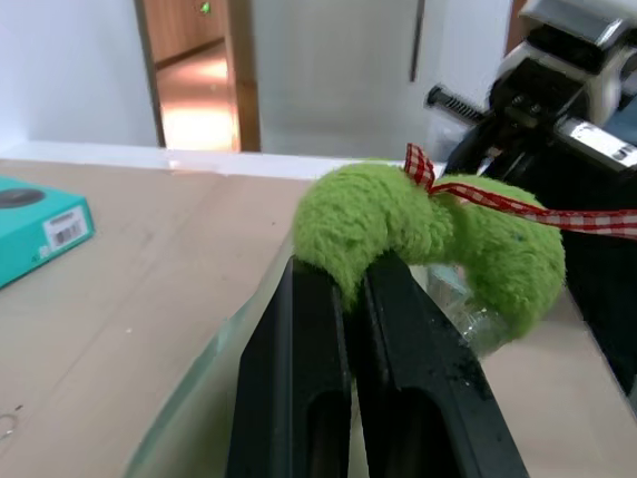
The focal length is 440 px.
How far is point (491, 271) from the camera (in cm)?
9.7
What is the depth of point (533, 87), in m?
0.20
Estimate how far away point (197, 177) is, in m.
0.61
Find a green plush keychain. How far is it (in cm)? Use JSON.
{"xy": [432, 233], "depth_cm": 9.5}
